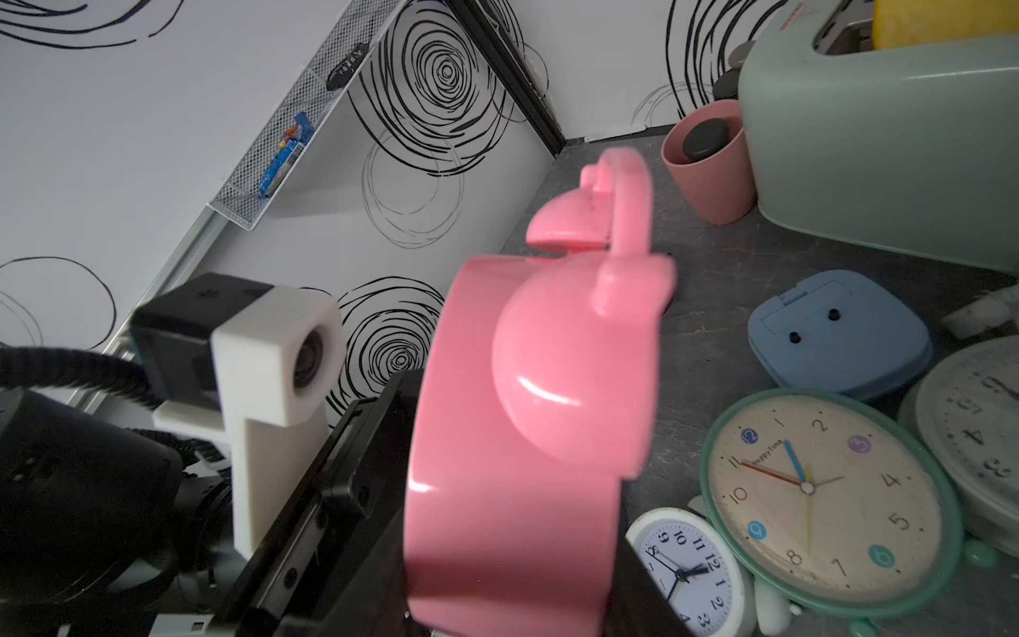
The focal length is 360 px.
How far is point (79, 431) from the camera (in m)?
0.128
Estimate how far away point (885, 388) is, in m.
0.245
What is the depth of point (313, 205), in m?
0.575
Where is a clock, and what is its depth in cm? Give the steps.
Location: (833, 505)
Endpoints: (778, 589), (883, 416)
Size in the image = √((883 - 778)² + (589 - 416)²) = 202 px
Real size ≈ 11.9 cm
Distance from the camera = focal length × real size / size in the image = 360 × 11.9 / 202 = 21.2 cm
